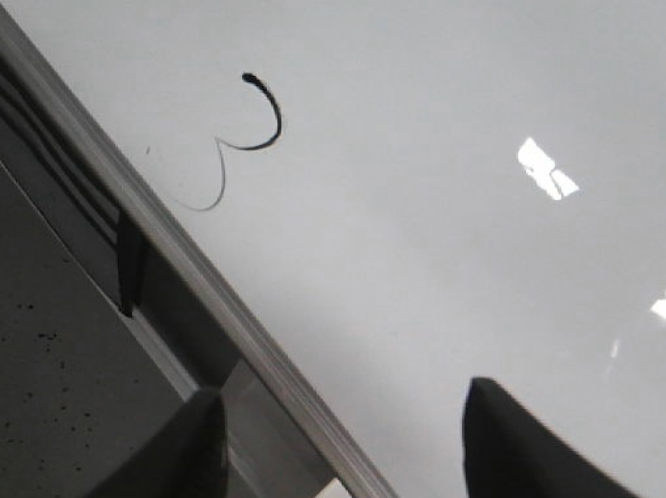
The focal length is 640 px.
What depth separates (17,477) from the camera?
99.8 cm

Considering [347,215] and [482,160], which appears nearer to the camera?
[482,160]

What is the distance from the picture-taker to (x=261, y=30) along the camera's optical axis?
302 millimetres

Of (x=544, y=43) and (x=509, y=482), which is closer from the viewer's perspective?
(x=509, y=482)

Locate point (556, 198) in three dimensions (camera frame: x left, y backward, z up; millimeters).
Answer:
(-90, -256, 20)

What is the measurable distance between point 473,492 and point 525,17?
0.644 feet

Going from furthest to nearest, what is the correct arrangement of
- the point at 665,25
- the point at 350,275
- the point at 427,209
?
the point at 350,275, the point at 427,209, the point at 665,25

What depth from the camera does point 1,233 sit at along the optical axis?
114.7 centimetres

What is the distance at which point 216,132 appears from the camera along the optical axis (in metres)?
0.322

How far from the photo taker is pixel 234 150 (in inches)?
12.59

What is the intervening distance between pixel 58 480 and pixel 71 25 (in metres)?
0.866

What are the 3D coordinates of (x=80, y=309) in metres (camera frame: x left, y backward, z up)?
(0.437, -1.129, -0.105)

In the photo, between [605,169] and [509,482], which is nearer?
[509,482]

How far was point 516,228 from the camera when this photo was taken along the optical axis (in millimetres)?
266

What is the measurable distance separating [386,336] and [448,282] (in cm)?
4.2

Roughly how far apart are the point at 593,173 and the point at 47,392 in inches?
40.31

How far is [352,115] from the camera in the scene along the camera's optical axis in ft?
0.947

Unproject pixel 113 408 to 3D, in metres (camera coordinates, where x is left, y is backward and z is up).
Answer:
(0.364, -1.076, -0.265)

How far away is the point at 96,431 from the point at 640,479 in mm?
962

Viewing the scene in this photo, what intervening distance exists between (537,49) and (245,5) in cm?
13.7

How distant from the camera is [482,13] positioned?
254 millimetres

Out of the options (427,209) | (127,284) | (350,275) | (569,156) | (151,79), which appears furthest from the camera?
(127,284)

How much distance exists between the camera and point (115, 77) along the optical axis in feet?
1.121
